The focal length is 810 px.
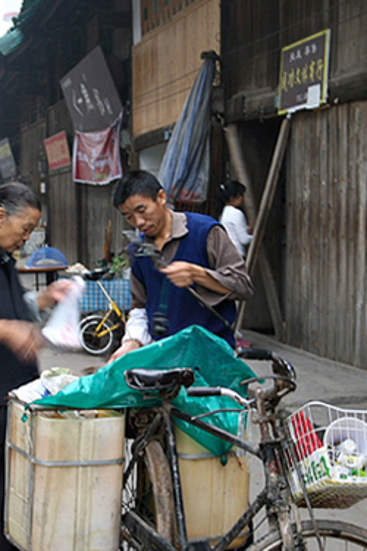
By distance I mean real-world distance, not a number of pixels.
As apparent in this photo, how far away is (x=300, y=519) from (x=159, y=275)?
142 cm

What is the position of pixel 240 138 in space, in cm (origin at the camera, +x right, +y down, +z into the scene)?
(68, -164, 987)

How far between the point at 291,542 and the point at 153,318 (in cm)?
138

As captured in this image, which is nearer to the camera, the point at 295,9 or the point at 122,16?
the point at 295,9

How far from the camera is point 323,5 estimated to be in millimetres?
8105

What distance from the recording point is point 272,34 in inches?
358

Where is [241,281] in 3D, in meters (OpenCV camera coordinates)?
(0.24, 0.03, 3.38)

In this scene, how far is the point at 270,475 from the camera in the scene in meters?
2.46

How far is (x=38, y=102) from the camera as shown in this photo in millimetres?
22500

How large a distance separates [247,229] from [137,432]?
19.6 feet

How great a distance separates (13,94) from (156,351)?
2412 cm

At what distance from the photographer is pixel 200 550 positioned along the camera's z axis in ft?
9.50

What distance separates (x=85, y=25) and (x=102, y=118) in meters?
3.07

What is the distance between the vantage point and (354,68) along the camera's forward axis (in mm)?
7520

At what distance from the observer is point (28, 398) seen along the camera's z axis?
301 centimetres

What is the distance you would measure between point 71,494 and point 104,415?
312 millimetres

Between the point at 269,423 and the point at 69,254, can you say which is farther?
the point at 69,254

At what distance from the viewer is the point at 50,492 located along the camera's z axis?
2.90 metres

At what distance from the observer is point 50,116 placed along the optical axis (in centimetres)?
2022

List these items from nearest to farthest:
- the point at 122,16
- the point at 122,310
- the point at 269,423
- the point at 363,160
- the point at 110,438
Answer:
the point at 269,423, the point at 110,438, the point at 363,160, the point at 122,310, the point at 122,16

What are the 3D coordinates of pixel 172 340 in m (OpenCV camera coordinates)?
(-0.04, 0.23, 2.87)

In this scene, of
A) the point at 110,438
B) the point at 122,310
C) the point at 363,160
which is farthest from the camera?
the point at 122,310

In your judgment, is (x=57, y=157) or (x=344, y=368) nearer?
(x=344, y=368)
